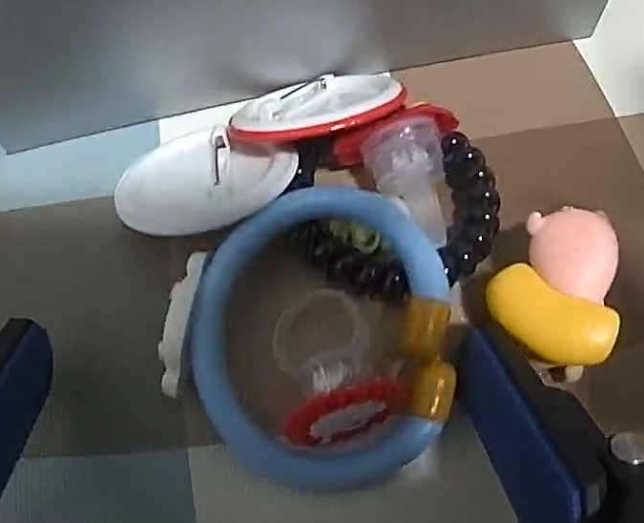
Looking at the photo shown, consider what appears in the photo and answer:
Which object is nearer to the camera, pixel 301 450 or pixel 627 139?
pixel 301 450

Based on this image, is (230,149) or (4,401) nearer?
(4,401)

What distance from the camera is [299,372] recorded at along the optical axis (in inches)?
4.77

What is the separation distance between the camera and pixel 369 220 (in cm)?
11.8

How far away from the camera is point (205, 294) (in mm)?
110

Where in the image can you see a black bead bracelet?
(478, 187)

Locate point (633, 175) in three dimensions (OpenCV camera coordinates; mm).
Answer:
(86, -20, 143)

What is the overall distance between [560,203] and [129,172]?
10.7 cm

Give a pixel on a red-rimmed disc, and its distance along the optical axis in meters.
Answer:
[316,106], 0.129 meters

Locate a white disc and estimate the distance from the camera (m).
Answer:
(197, 187), 0.126 m

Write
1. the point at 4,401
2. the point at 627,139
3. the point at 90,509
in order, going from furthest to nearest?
the point at 627,139 → the point at 90,509 → the point at 4,401

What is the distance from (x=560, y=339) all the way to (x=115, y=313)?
0.303 ft

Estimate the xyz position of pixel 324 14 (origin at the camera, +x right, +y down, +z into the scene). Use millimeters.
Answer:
(2, -57, 129)

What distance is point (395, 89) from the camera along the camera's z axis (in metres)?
0.125

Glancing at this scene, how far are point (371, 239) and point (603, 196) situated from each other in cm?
6.5

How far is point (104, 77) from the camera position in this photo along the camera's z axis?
0.126 metres

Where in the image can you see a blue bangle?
[220,391]

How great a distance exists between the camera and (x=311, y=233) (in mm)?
128

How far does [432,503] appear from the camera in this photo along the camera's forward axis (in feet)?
0.364

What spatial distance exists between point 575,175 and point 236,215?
0.291ft

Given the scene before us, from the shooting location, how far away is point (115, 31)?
11.5cm
